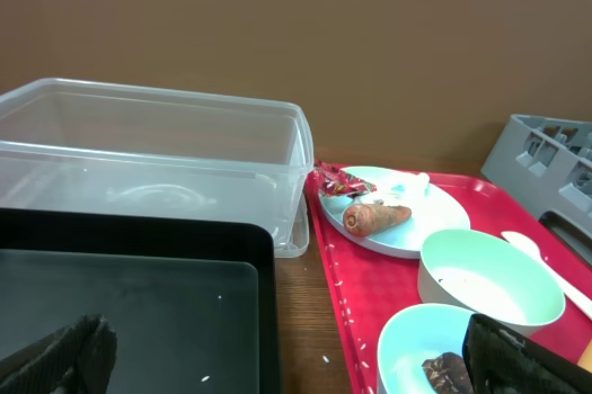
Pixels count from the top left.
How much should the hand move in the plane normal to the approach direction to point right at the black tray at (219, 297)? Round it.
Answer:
You'd move 6 centimetres left and 14 centimetres down.
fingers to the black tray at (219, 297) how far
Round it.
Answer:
Around 23 centimetres, I'd say.
